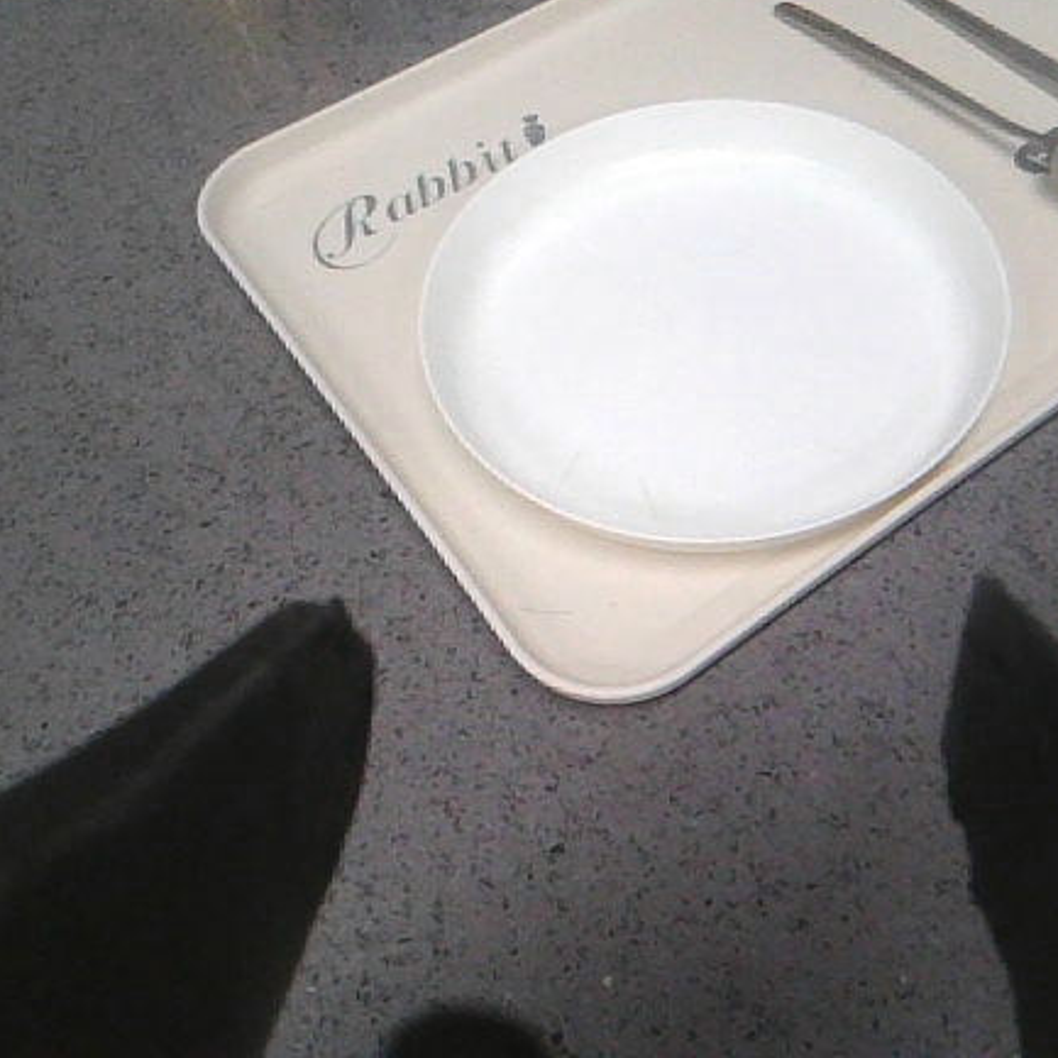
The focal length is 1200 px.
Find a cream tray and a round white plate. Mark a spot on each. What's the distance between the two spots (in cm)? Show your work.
Cream tray: at (328, 213), depth ≈ 43.6 cm
Round white plate: at (714, 323), depth ≈ 39.0 cm
Gap in the image plane ≈ 14.5 cm
Depth gap = 43.6 − 39.0 = 4.6 cm
Distance = √(gap in the image plane² + depth gap²) = √(14.5² + 4.6²) = 15.2 cm
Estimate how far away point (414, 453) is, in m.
0.368
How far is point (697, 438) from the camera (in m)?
0.364
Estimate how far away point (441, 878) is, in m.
0.295
